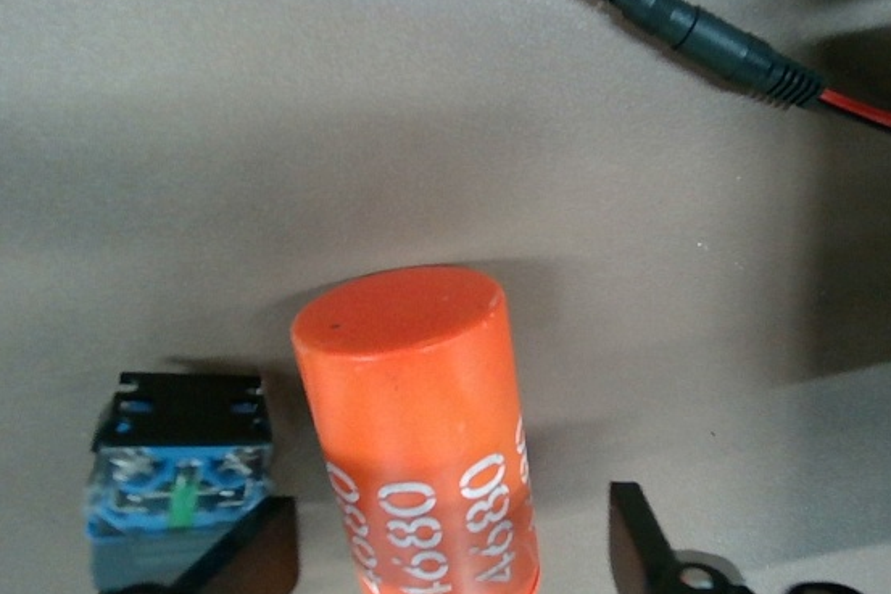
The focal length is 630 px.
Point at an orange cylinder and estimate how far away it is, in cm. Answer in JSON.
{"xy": [422, 456], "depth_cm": 12.5}
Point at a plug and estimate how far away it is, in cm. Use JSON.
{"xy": [714, 39], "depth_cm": 13.6}
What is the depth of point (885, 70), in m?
0.15
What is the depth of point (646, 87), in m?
0.15
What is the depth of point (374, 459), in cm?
12.5
